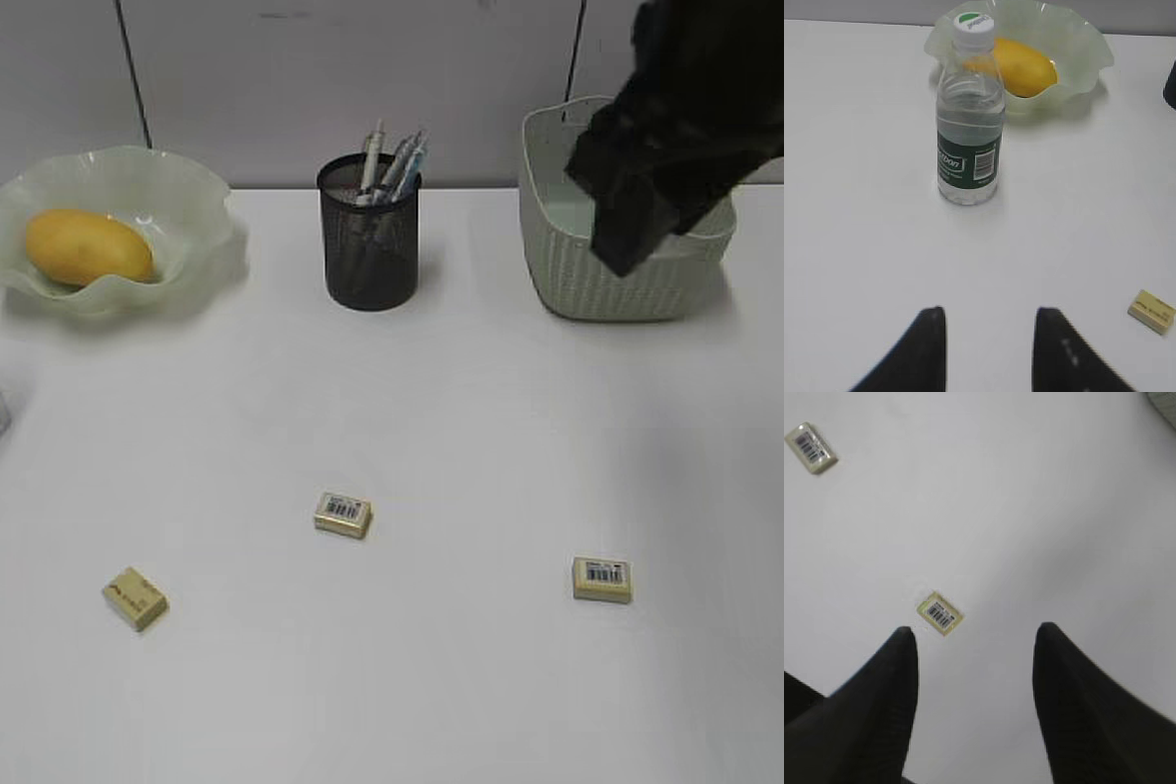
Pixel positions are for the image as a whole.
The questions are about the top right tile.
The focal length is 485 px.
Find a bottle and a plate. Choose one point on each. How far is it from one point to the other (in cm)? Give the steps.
Bottle: at (970, 120), depth ≈ 39.5 cm
Plate: at (1089, 53), depth ≈ 60.7 cm
Offset across the image ≈ 19.0 cm
Depth offset = 60.7 - 39.5 = 21.2 cm
Straight-line distance = sqrt(offset across the image^2 + depth offset^2) = sqrt(19.0^2 + 21.2^2) = 28.5 cm
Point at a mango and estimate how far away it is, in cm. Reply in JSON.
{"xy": [1022, 64], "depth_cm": 55.4}
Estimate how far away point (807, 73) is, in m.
0.60
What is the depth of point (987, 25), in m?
0.36
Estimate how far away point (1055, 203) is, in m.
0.48
